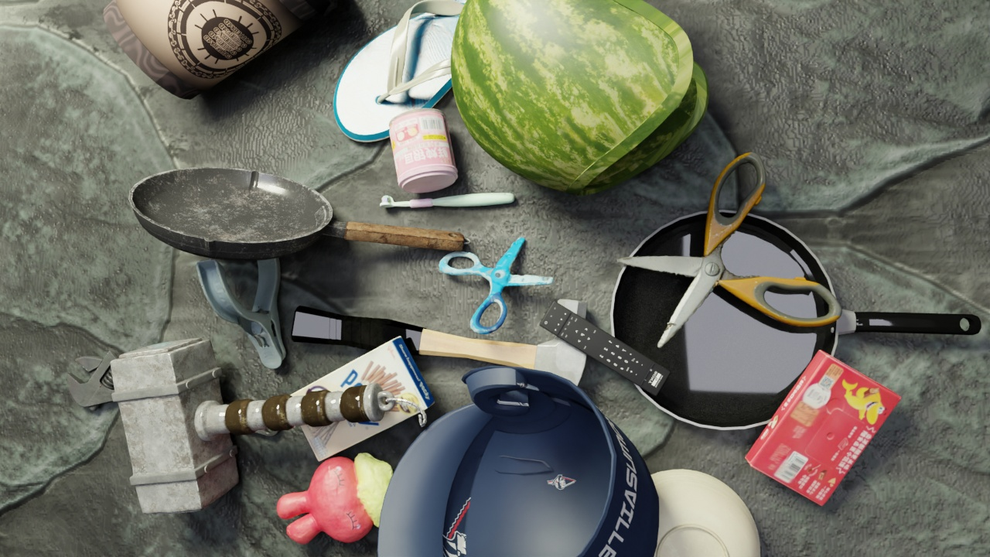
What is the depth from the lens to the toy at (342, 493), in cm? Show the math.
Opposite edges: (278, 500), (384, 500)
Actual span across the line of sight: about 11.5 cm
Apparent span = 384 - 278 = 106 px
Focal length: about 710 px
Distance from the camera = focal length * actual span / apparent span = 710 * 11.5 / 106 = 77.0 cm
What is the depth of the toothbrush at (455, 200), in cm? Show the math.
Opposite edges: (380, 202), (515, 198)
Actual span across the line of sight: about 15.4 cm
Apparent span = sqrt((515 - 380)^2 + (202 - 198)^2) = 135 px
Distance from the camera = focal length * actual span / apparent span = 710 * 15.4 / 135 = 81.0 cm
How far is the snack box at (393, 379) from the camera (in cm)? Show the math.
Opposite edges: (303, 432), (420, 372)
Actual span across the line of sight: about 14.2 cm
Apparent span = sqrt((420 - 303)^2 + (432 - 372)^2) = 131 px
Distance from the camera = focal length * actual span / apparent span = 710 * 14.2 / 131 = 77.0 cm
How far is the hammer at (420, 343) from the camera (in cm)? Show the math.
Opposite edges: (293, 319), (584, 364)
Actual span across the line of sight: about 32.4 cm
Apparent span = sqrt((584 - 293)^2 + (364 - 319)^2) = 294 px
Distance from the camera = focal length * actual span / apparent span = 710 * 32.4 / 294 = 78.2 cm
